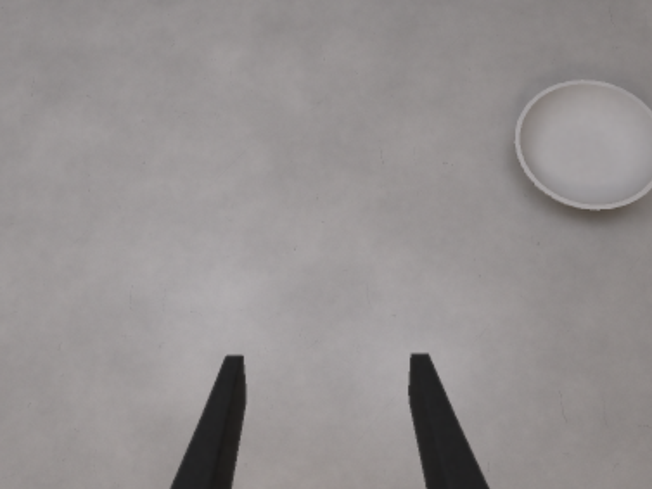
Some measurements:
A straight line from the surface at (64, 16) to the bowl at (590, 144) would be 414 millimeters long.
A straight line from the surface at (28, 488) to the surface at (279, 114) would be 290 millimeters long.
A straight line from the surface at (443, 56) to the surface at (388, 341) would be 211 millimeters long.
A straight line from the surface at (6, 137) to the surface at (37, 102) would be 35 millimeters long.
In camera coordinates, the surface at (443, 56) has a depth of 407 millimeters.
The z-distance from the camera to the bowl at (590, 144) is 372 millimeters.
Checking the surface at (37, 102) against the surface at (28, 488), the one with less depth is the surface at (28, 488).
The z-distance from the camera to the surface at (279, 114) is 405 millimeters.
